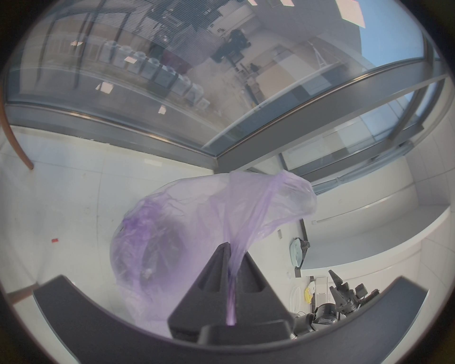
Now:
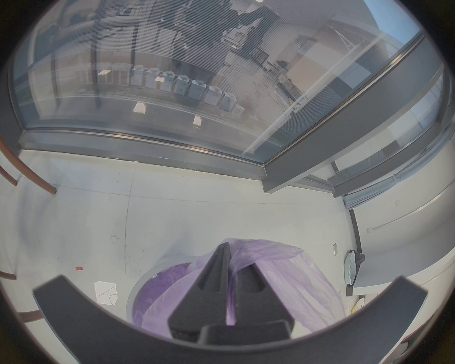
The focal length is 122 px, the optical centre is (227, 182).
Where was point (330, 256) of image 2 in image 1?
[275, 239]
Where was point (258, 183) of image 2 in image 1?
[210, 171]
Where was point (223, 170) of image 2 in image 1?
[181, 157]
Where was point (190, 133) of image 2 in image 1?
[157, 124]
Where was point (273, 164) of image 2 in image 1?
[225, 156]
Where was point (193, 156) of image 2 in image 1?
[157, 144]
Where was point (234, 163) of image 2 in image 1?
[191, 153]
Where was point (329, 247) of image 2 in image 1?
[274, 232]
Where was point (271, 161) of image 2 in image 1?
[223, 154]
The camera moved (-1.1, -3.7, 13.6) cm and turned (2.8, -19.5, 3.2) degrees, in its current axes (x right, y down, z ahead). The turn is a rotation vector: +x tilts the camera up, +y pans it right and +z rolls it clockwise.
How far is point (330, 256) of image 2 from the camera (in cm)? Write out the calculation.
Same point in image 1: (275, 239)
Lens distortion: too large to triangulate
Depth by eye ≈ 81.3 cm
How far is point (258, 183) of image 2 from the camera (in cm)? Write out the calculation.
Same point in image 1: (210, 171)
Lens distortion: small
Corrected for the turn = (210, 171) rotated by (-2.8, 19.5, -3.2) degrees = (252, 177)
Shift in x = 252 - 258 = -6 px, too small to triangulate
Depth by eye ≈ 68.6 cm
